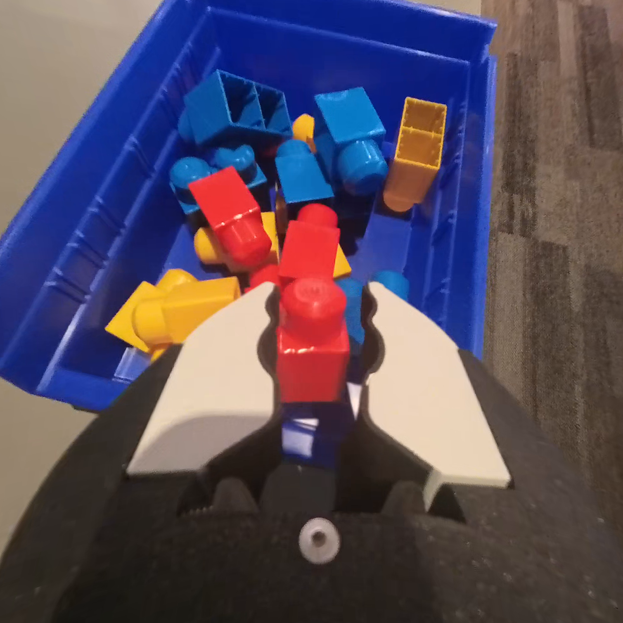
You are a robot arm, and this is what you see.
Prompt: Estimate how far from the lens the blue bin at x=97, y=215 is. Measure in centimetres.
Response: 19.1 centimetres

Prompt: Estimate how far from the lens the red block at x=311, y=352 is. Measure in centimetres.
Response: 12.7 centimetres

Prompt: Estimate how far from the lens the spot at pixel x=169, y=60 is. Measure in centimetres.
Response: 22.3 centimetres

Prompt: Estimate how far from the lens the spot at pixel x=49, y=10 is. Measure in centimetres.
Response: 36.3 centimetres

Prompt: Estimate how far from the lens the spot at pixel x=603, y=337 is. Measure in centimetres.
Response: 103.2 centimetres

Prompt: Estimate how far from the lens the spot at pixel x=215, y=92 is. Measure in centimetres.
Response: 21.3 centimetres

